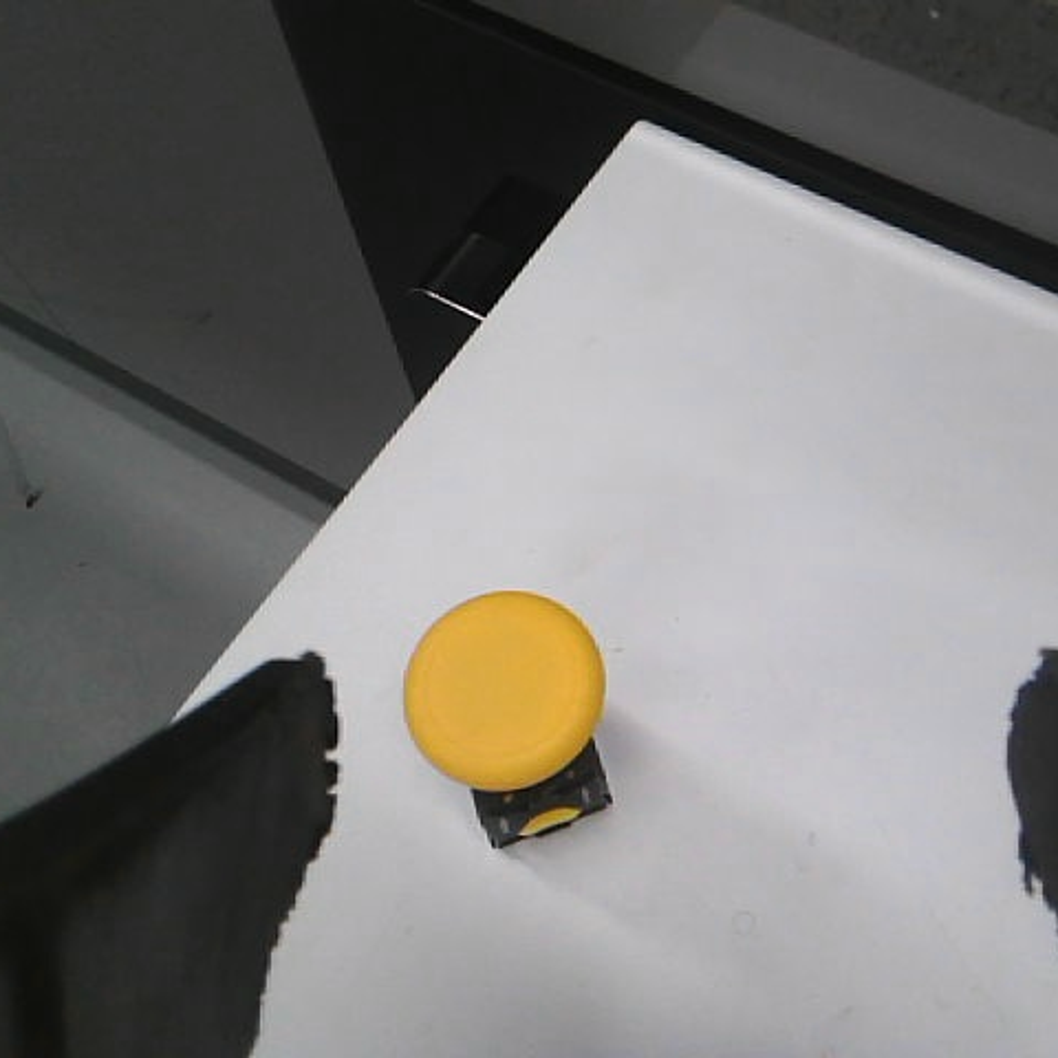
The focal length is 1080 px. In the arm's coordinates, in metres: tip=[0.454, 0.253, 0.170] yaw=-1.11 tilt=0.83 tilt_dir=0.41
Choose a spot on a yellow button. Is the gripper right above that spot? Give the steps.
Yellow button: pixel (505, 682)
Spot straight below the gripper: (614, 924)
Gap right in the picture ≈ -0.025 m
Gap up in the picture ≈ 0.036 m
Picture right, in the arm's axes = (cos(yaw), sin(yaw)) = (cos(-1.11), sin(-1.11)) = (0.445, -0.896)
Picture up, in the arm's axes = (-sin(yaw), cos(yaw)) = (0.896, 0.445)
Move = gap right · picture right + gap up · picture up = -0.025 · (0.445, -0.896) + 0.036 · (0.896, 0.445) = (0.021, 0.038) m
Target = tip + move = (0.454, 0.253) + (0.021, 0.038) = (0.475, 0.291) m
Length of the move = √(0.021² + 0.038²) = 0.043 m
Lined up (within 0.02 m)? 0.043 ≥ 0.02, so no
